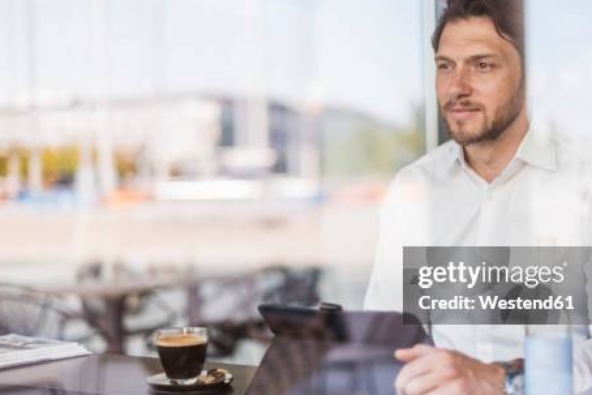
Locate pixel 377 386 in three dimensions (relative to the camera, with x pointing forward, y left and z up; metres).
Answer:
(2.03, -0.16, -0.38)

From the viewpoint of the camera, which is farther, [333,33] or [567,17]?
[333,33]

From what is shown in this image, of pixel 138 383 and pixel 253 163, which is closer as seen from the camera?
pixel 138 383

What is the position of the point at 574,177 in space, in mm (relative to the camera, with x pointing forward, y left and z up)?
(2778, -766, 54)

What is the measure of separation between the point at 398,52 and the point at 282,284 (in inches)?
71.7

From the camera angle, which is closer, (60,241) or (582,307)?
(582,307)

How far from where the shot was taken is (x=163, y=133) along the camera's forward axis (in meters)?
11.6

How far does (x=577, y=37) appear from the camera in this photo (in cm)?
375

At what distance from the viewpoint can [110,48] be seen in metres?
11.7

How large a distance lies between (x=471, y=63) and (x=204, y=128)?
850 centimetres

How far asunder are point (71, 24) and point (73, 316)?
24.1ft

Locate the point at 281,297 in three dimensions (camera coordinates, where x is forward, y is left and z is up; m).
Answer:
(6.07, 0.09, -0.60)

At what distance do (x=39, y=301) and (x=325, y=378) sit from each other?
2796mm

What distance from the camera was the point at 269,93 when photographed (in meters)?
10.9

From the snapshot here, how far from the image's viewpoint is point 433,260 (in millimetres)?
2758

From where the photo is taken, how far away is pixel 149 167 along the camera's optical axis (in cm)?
1162

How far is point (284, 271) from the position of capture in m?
6.63

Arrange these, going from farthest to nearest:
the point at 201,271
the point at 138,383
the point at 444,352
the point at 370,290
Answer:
1. the point at 201,271
2. the point at 370,290
3. the point at 138,383
4. the point at 444,352

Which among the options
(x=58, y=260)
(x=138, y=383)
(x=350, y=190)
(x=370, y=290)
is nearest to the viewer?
(x=138, y=383)

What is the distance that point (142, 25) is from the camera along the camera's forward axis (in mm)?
11479

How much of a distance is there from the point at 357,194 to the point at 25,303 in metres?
2.43

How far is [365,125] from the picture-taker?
26.0 feet

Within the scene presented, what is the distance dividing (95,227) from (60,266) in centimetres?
105
